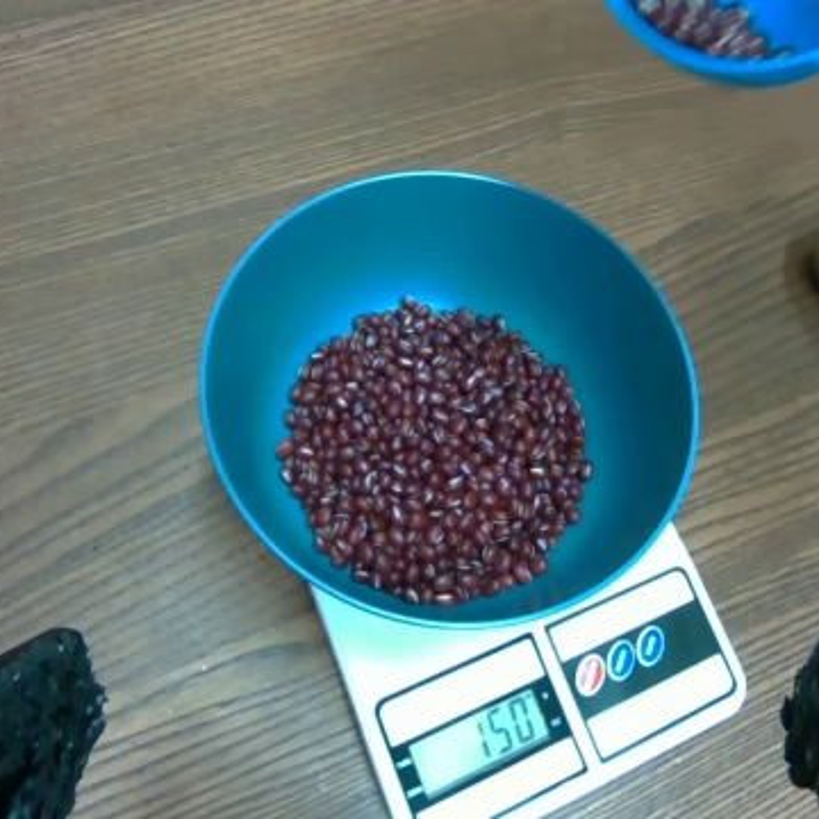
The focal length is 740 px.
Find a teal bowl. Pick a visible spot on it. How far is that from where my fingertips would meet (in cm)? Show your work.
Where the fingertips would meet: pixel (452, 672), depth ≈ 9.5 cm
Teal bowl: pixel (453, 240), depth ≈ 30.1 cm
Forward = object depth − fingertip depth = 30.1 − 9.5 = 20.6 cm
Right of the fingertips ≈ -0.2 cm
Down from the fingertips ≈ -10.3 cm
Distance = √(forward² + right² + down²) = √(20.6² + (-0.2)² + (-10.3)²) = 23.0 cm
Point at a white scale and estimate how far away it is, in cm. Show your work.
Pixel: (515, 715)
Edges: (358, 717), (731, 647)
Size in pixels = √((731 − 358)² + (717 − 647)²) = 380 px
True size ≈ 15.5 cm
Distance from the camera = focal length × true size / size in pixels = 740 × 15.5 / 380 = 30.2 cm
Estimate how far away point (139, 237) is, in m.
0.367
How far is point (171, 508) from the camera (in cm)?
31.3
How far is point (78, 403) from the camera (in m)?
0.327
